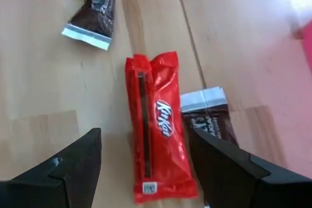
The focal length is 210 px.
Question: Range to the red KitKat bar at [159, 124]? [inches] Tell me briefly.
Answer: Around 4.7 inches.

